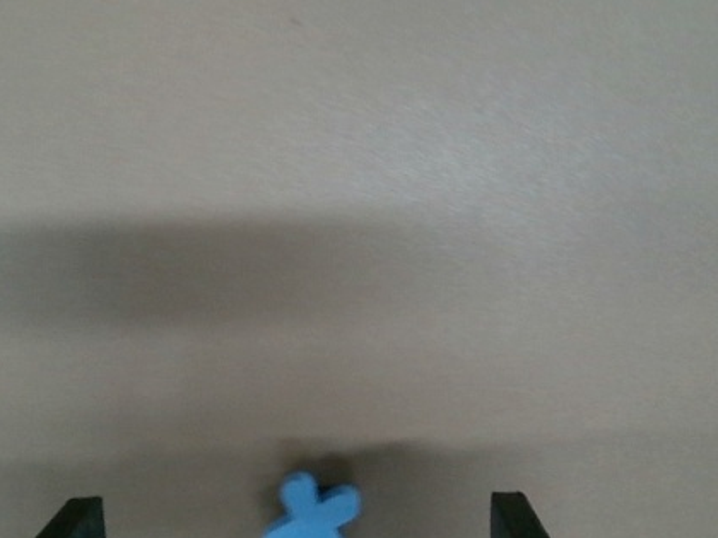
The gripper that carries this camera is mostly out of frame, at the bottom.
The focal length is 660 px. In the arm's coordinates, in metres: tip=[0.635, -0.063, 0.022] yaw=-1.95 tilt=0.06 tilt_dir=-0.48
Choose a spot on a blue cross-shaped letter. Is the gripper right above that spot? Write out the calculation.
Blue cross-shaped letter: at (308, 523)
Going straight down, the gripper lands at: (302, 484)
Gap right in the image ~ 0.001 m
Gap up in the image ~ -0.011 m
Image right, in the arm's axes = (cos(yaw), sin(yaw)) = (cos(-1.95), sin(-1.95)) = (-0.370, -0.929)
Image up, in the arm's axes = (-sin(yaw), cos(yaw)) = (0.929, -0.370)
Move = gap right * image right + gap up * image up = 0.001 * (-0.370, -0.929) + (-0.011) * (0.929, -0.370) = (-0.011, 0.003) m
New position = tip + move = (0.635, -0.063) + (-0.011, 0.003) = (0.624, -0.060) m
Length of the move = sqrt((-0.011)**2 + 0.003**2) = 0.011 m
Lined up (within 0.02 m)? 0.011 < 0.02, so yes
